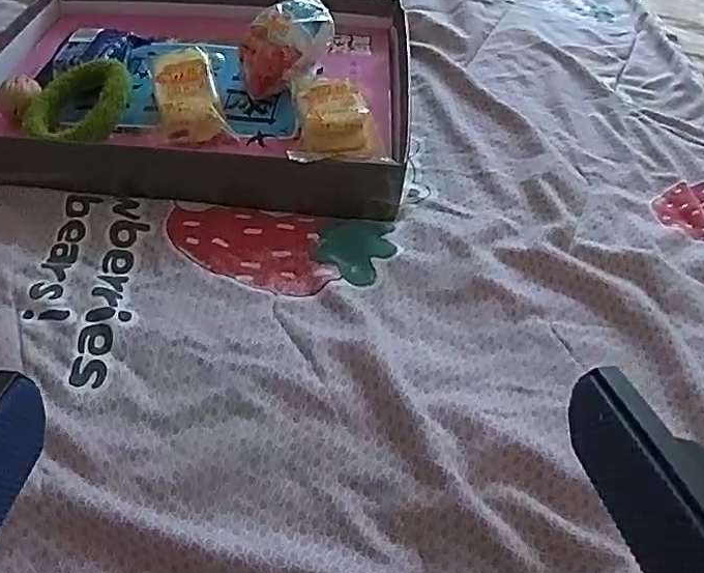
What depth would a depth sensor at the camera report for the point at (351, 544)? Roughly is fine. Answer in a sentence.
The range from the camera to the point at (351, 544) is 21cm.
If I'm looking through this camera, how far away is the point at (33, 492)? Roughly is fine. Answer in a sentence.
From the viewpoint of this photo, the point at (33, 492) is 20cm away.
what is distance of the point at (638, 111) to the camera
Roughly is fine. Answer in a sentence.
From where the picture was taken, the point at (638, 111) is about 44cm away.
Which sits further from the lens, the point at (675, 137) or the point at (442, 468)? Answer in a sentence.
Of the two, the point at (442, 468) and the point at (675, 137), the farther is the point at (675, 137).
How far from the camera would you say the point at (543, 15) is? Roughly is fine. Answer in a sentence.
The camera is separated from the point at (543, 15) by 54cm.
